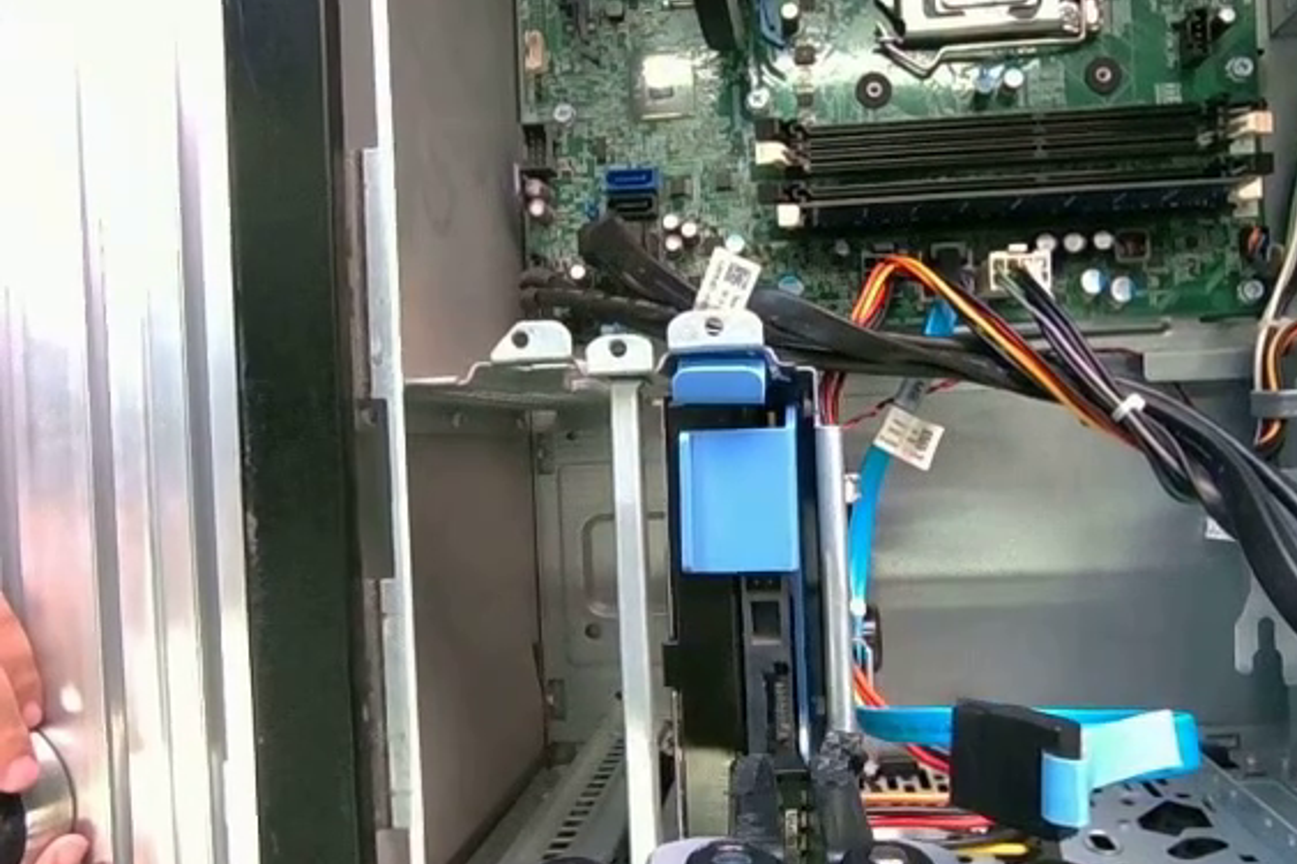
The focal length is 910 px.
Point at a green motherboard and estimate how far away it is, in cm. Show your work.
Position in the image: (627, 88)
Edges: (524, 97), (1256, 97)
Span in the image = 1256 - 524 = 732 px
Physical span ≈ 24.2 cm
Distance = focal length · physical span / span in the image = 910 · 24.2 / 732 = 30.1 cm
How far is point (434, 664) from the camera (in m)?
0.220
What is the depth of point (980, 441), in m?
0.318
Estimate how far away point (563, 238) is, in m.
0.309
